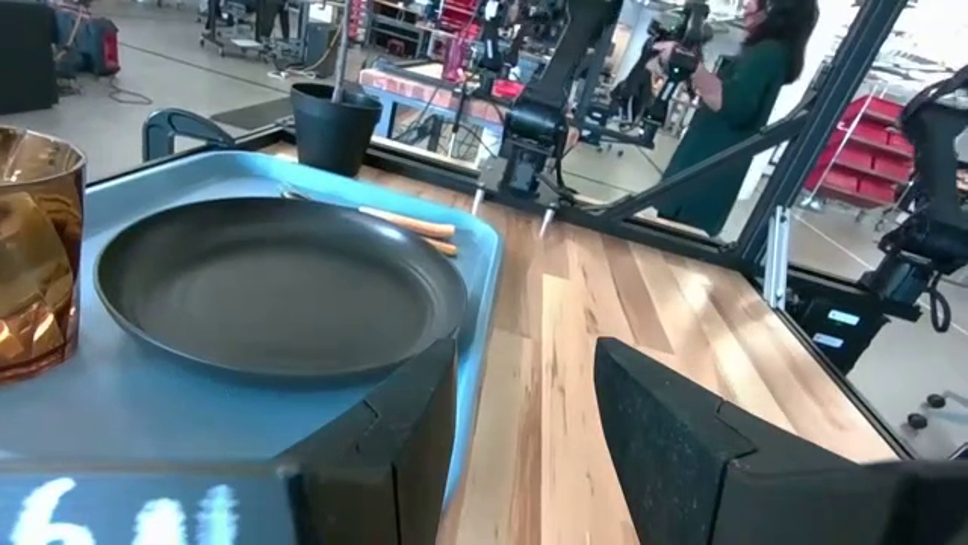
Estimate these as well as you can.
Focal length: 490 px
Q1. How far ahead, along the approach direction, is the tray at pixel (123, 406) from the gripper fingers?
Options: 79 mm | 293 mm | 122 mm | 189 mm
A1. 122 mm

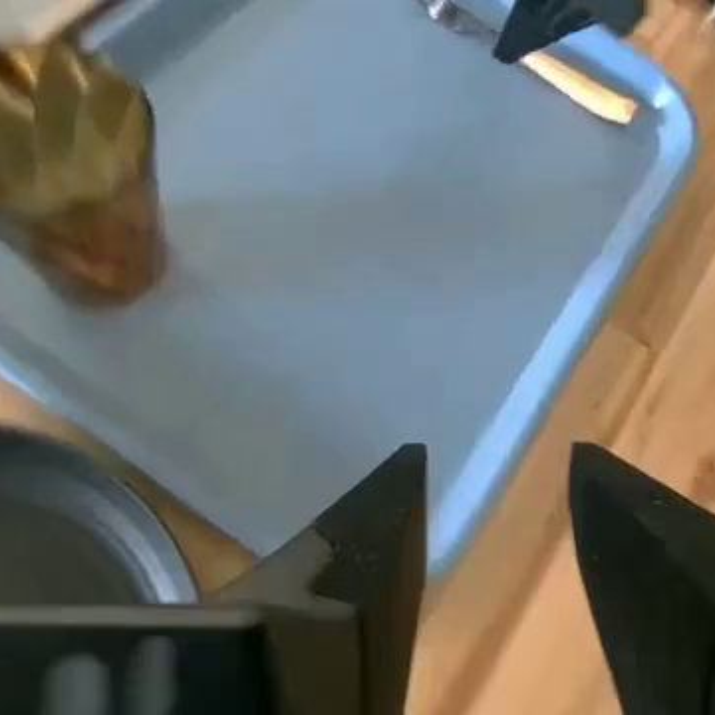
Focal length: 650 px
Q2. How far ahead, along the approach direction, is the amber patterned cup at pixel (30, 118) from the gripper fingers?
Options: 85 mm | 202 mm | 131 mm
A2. 202 mm

